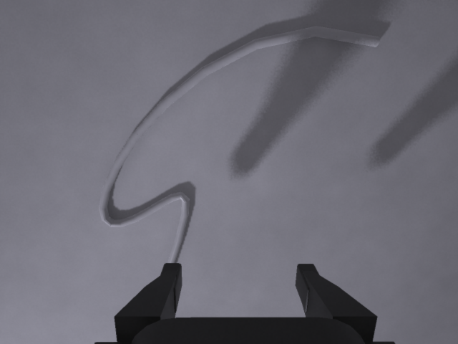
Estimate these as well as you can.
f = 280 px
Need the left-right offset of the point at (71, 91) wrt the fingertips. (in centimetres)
8.7 centimetres to the left.
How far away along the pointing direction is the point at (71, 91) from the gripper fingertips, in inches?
0.7 inches.
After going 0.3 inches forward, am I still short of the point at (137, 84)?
Yes.
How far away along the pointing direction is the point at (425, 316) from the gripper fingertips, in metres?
0.050 metres.
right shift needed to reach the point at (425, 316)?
Yes.
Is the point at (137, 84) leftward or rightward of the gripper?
Left.
